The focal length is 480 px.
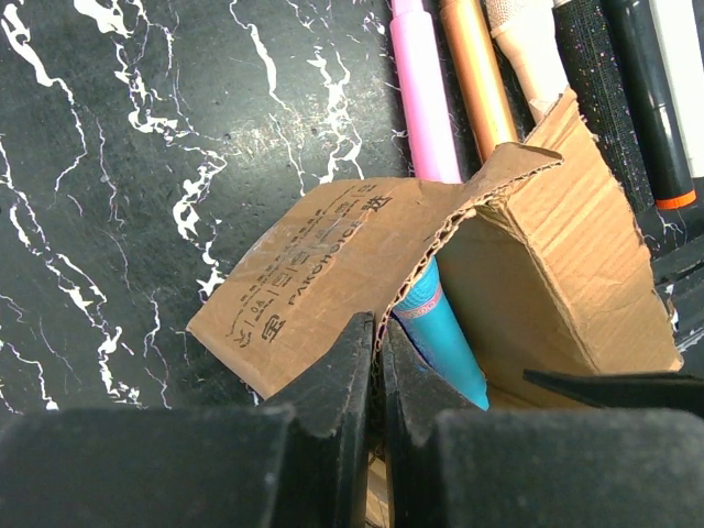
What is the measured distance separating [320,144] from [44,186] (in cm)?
19.1

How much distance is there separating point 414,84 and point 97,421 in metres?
0.361

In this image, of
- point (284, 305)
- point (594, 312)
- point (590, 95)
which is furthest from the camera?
point (590, 95)

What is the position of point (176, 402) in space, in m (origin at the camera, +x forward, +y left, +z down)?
(0.364, 0.131, 0.104)

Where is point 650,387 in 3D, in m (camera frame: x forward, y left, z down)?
(0.182, -0.120, 0.050)

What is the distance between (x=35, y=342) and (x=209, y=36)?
246 mm

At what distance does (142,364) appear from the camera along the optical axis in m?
0.356

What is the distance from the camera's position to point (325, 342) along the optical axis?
0.156 m

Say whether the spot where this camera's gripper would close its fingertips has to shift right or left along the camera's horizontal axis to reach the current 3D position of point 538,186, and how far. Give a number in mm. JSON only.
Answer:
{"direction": "right", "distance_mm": 82}

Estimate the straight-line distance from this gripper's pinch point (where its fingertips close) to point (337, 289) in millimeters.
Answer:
27

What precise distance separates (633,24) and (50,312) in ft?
1.646

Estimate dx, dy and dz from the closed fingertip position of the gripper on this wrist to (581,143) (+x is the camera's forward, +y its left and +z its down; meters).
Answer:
(0.079, -0.106, -0.079)

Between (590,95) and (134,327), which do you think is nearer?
(134,327)

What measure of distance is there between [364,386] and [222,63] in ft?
1.045

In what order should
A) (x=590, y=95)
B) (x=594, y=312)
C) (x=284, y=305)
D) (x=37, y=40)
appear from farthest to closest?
1. (x=590, y=95)
2. (x=37, y=40)
3. (x=594, y=312)
4. (x=284, y=305)

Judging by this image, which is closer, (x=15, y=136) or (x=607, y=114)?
(x=15, y=136)

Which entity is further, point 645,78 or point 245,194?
point 645,78

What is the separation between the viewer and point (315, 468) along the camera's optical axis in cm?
4.6

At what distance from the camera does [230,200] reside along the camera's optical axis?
35.8cm

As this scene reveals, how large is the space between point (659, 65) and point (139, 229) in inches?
17.29

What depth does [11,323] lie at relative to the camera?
33.6 centimetres

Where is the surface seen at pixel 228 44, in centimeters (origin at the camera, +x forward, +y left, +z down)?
(34.8, 8.8, -15.8)

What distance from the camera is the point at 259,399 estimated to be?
14.83 inches

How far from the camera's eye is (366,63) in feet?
1.212

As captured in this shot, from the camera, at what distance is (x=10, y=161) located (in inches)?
12.86

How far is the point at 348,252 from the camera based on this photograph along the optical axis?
0.605 feet

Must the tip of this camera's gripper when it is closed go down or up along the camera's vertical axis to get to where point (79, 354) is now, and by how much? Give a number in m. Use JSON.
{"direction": "down", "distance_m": 0.045}
